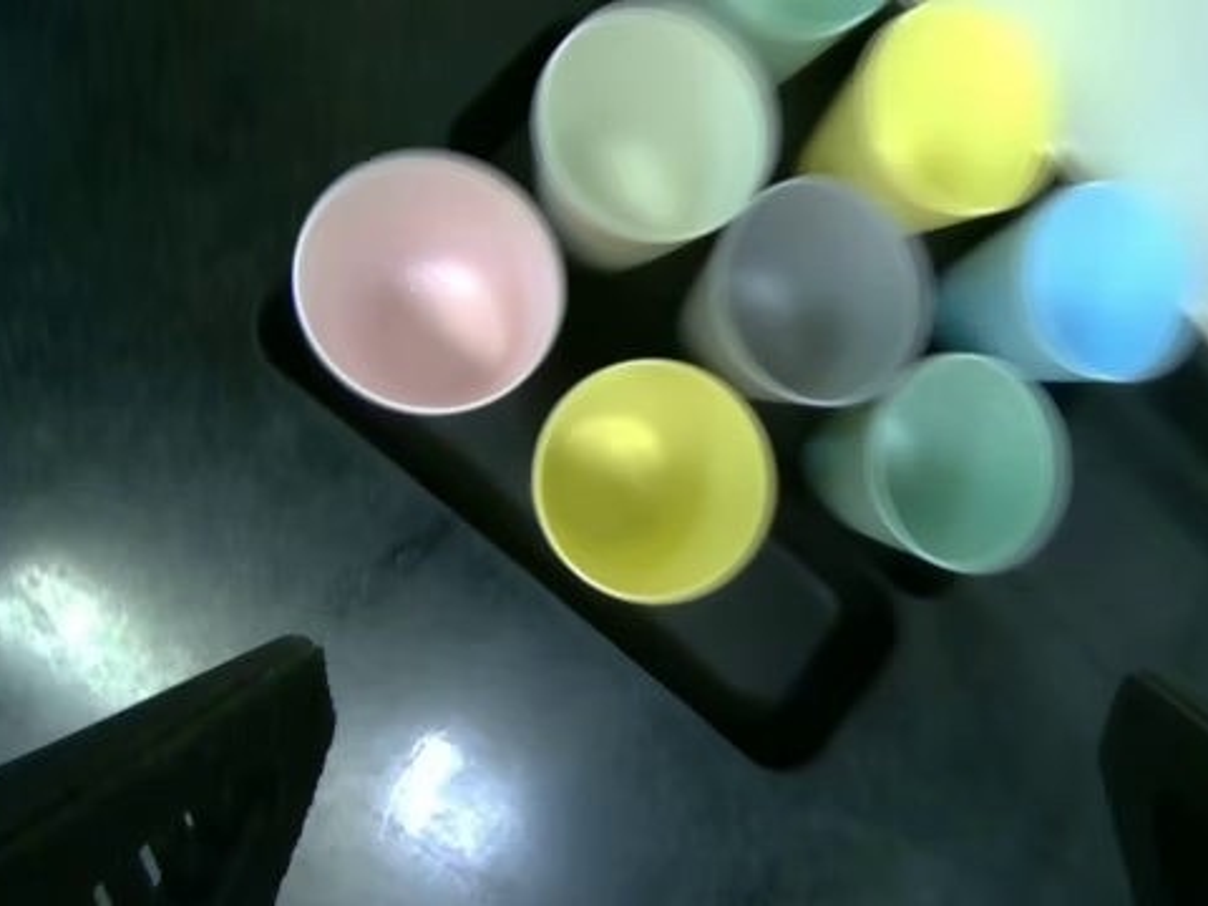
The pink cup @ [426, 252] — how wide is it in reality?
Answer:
7.7 cm
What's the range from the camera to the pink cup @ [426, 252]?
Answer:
27.2 cm
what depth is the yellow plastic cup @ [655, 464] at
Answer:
30.0 cm
